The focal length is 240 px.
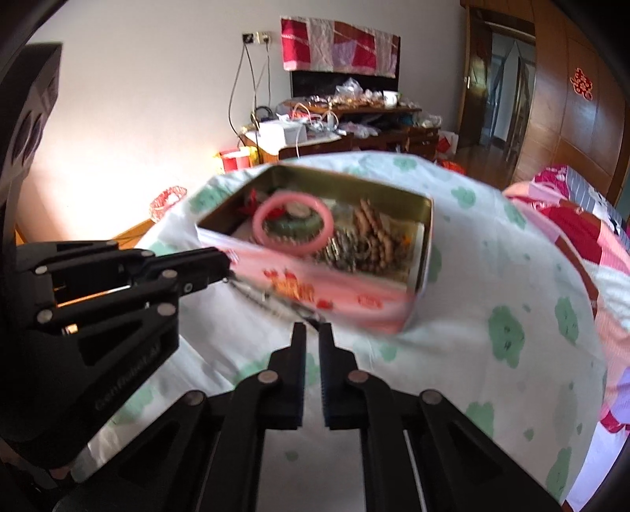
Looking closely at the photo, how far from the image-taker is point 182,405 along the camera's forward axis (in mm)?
61

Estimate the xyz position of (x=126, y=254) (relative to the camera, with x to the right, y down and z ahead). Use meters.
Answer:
(-0.093, -0.007, 0.099)

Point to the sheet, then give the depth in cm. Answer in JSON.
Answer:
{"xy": [492, 355], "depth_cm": 14.7}

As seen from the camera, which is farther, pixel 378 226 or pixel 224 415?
pixel 378 226

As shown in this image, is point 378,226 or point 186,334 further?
point 378,226

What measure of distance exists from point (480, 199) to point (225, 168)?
1.210 m

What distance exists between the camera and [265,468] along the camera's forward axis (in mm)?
108

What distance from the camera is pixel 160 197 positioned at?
3.785 feet

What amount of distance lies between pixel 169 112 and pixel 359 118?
45.05 inches

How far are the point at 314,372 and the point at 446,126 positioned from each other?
9.855 ft

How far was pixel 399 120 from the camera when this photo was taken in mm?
1384

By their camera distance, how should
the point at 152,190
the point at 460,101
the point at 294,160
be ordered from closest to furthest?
1. the point at 294,160
2. the point at 152,190
3. the point at 460,101

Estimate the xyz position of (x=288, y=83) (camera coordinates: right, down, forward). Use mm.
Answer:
(-117, -1136, 1163)

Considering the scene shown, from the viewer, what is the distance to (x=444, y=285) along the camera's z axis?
20.3 centimetres

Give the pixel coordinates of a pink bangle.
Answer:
(293, 227)

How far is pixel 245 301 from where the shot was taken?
0.200 m

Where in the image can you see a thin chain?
(271, 297)

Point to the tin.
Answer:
[427, 236]

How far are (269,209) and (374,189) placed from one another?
0.120 m

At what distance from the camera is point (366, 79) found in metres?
1.228

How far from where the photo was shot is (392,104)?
1152mm
